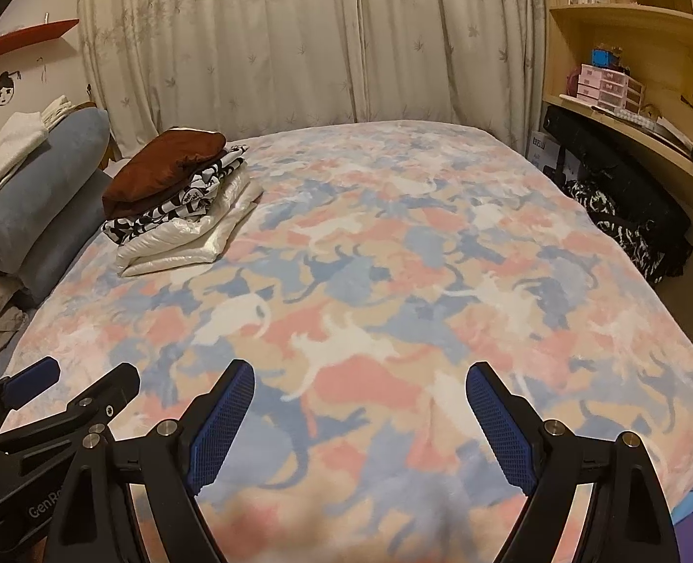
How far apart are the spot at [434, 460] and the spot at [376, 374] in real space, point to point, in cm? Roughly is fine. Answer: 14 cm.
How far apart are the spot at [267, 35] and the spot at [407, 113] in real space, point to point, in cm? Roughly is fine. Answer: 95 cm.
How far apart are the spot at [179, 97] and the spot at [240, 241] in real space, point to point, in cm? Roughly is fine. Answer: 156 cm.
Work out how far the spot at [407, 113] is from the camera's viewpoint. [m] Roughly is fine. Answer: 1.59 m.
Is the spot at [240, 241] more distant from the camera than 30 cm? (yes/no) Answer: Yes.
